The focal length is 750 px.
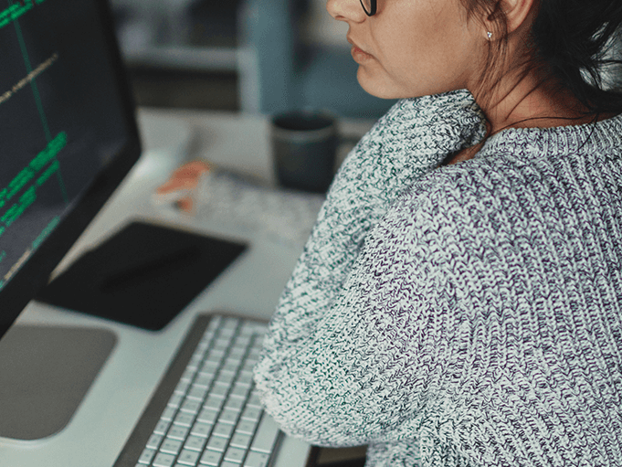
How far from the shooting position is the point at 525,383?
23.6 inches

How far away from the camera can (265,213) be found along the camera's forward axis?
112 centimetres

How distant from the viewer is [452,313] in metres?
0.58

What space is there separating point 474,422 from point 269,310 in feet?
1.24

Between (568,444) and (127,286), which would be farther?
(127,286)

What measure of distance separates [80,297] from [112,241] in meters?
0.14

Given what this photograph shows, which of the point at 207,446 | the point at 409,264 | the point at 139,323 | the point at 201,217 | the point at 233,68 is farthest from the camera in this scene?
the point at 233,68

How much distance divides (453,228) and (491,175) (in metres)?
0.06

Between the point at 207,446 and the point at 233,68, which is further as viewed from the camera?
the point at 233,68

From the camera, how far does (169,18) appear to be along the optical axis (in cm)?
386

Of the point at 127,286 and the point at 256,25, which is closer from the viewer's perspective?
the point at 127,286

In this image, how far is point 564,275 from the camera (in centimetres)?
58

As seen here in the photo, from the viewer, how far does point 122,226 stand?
1138 mm

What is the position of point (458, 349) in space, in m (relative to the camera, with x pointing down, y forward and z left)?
(0.09, 0.60, -0.12)

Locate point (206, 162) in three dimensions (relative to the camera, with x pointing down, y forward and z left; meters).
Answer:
(-0.12, 1.28, 0.18)

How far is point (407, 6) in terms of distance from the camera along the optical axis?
2.30 ft

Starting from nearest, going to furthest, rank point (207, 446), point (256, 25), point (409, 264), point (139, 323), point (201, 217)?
point (409, 264), point (207, 446), point (139, 323), point (201, 217), point (256, 25)

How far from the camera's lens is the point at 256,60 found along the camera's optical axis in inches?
101

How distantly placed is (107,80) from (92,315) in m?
0.30

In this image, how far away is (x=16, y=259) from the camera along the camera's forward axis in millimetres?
779

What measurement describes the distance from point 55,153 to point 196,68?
3.22m

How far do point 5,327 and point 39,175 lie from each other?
17 centimetres

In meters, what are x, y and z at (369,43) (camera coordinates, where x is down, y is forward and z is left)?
(-0.20, 0.76, -0.06)
